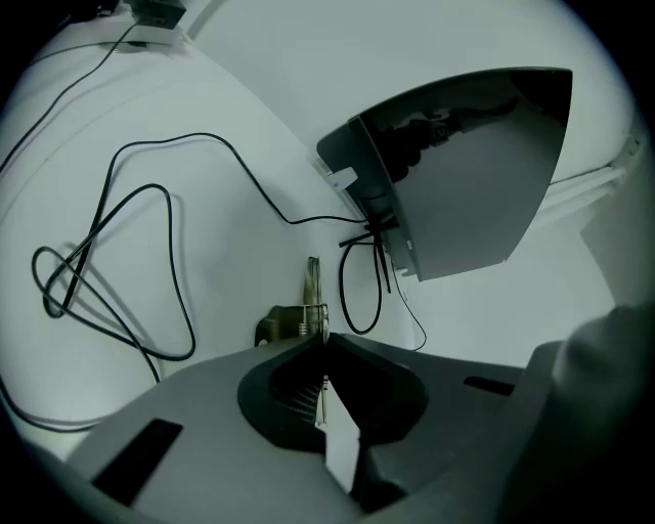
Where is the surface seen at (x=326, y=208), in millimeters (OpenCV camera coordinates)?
(2, -92, 266)

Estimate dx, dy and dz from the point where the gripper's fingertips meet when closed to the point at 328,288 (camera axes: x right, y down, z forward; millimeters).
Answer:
(-5, -16, 92)

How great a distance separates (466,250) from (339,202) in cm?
38.3

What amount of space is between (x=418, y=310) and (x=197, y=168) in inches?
42.56

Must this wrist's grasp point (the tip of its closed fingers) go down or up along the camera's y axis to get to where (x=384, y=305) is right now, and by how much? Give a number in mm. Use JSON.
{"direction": "down", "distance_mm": 75}

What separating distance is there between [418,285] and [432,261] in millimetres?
554

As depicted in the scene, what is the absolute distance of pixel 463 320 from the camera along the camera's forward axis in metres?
0.67

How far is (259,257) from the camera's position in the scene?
5.01 inches

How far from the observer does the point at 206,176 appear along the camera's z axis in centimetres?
9.8

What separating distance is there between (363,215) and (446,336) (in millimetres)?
862

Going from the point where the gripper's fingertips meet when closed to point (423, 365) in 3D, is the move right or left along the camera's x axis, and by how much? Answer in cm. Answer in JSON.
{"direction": "right", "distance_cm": 3.5}

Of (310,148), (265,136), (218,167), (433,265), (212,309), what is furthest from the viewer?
(433,265)

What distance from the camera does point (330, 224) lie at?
25.9cm

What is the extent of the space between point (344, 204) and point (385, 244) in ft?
0.84

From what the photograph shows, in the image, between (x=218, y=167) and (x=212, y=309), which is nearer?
(x=212, y=309)

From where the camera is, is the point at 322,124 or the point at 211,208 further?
the point at 322,124

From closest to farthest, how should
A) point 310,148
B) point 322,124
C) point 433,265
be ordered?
point 322,124 < point 310,148 < point 433,265

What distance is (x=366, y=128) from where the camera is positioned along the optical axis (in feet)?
0.49

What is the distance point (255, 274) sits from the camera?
120mm

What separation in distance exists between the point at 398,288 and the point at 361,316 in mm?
493

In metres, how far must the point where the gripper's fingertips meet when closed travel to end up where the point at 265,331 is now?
0.06

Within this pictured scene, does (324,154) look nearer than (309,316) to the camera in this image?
No

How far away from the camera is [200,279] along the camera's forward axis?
83mm

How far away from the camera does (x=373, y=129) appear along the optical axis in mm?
150

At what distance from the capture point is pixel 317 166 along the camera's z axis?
290 mm

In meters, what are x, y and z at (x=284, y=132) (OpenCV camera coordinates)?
(-0.073, -0.222, 0.220)

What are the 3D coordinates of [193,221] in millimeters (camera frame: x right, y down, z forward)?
(-91, -26, 86)
